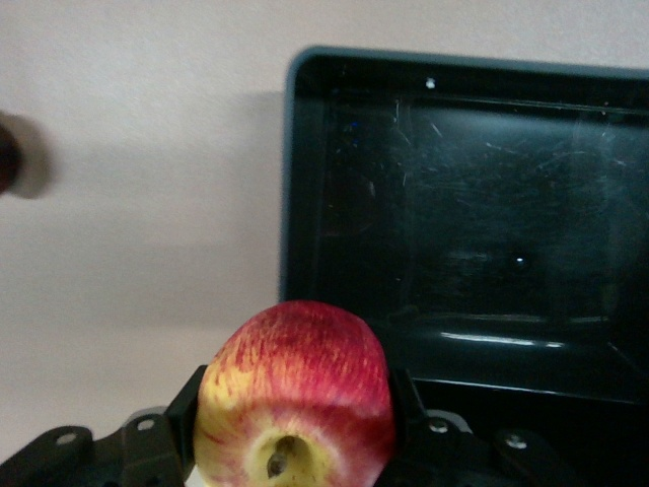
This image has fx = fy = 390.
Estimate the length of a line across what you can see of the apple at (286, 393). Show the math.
Real size ~ 6.0 cm
Endpoints: (199, 393), (389, 393)
Apparent size = 389 - 199 = 190 px
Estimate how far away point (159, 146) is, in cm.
28.4
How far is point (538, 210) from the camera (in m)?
0.274
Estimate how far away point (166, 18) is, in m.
0.256
